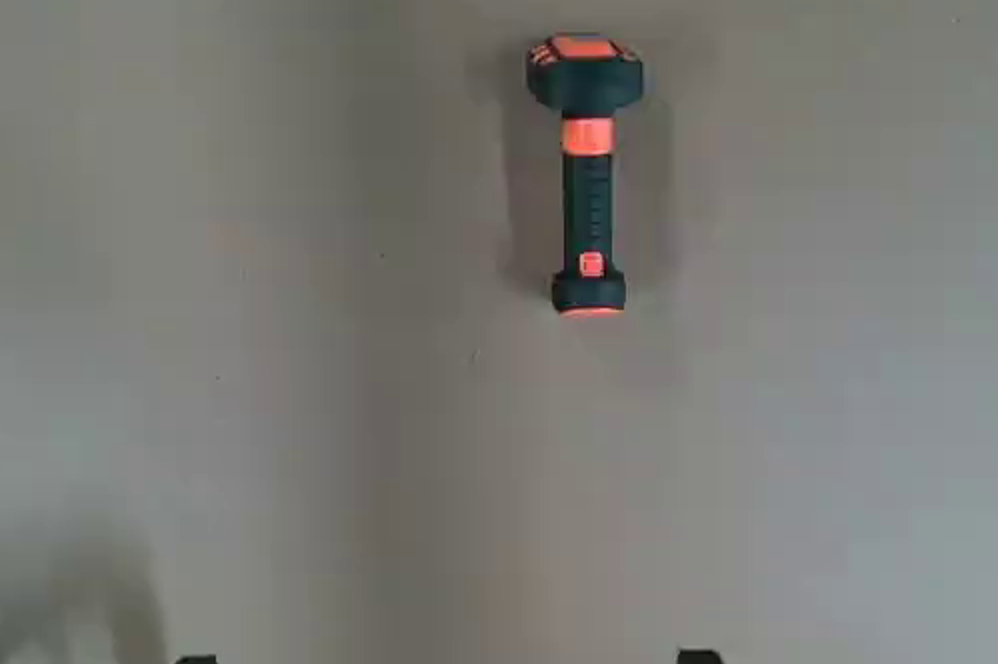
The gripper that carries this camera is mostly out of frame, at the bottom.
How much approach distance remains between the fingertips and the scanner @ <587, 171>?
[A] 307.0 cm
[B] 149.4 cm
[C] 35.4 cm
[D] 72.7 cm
[C]
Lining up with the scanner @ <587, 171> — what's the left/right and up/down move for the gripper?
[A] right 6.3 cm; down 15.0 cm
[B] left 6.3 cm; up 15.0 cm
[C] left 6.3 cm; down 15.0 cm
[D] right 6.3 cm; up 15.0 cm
[D]
